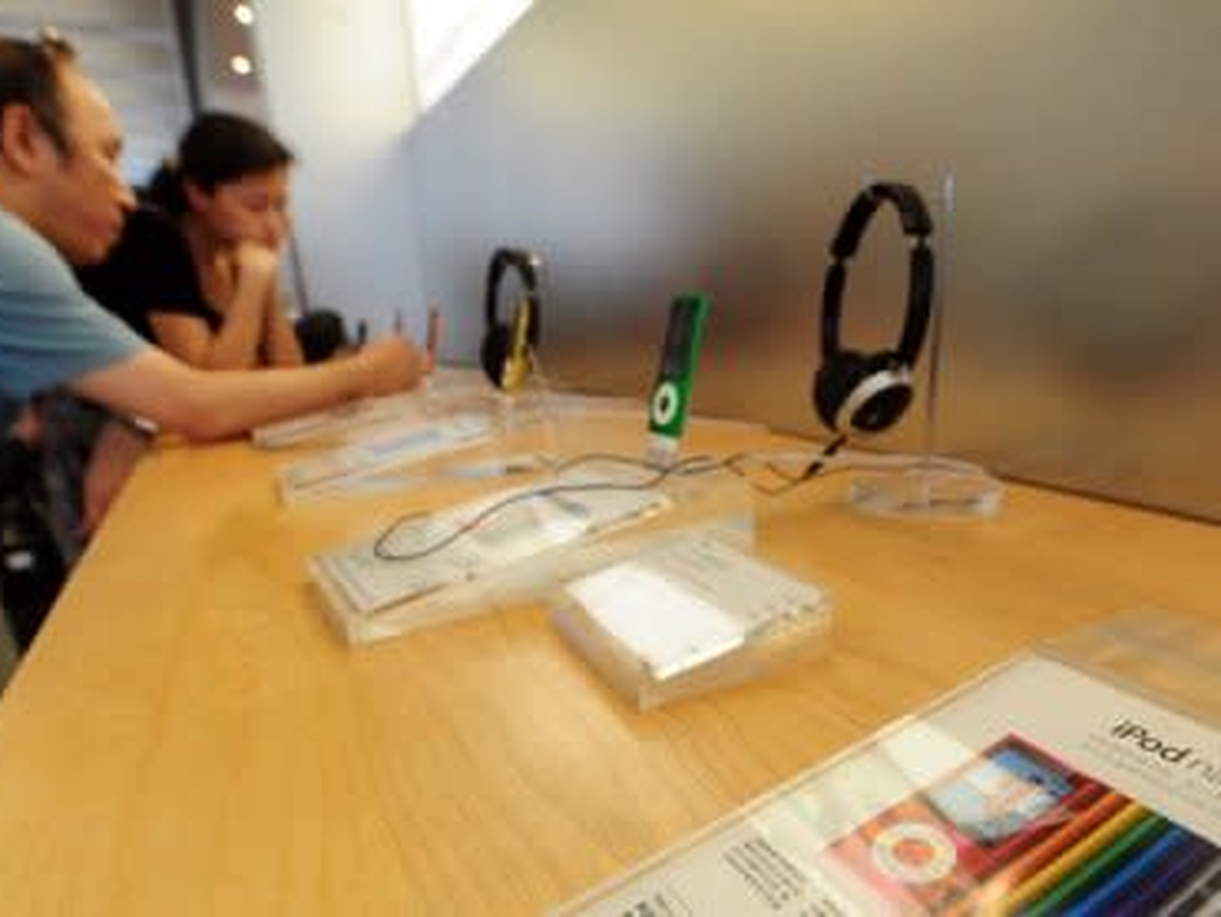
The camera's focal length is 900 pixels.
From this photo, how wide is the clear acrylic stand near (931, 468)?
About 10.6 cm across.
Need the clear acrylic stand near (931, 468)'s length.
I make the clear acrylic stand near (931, 468) about 25.5 cm.
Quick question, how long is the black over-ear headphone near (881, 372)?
17.1 cm end to end.
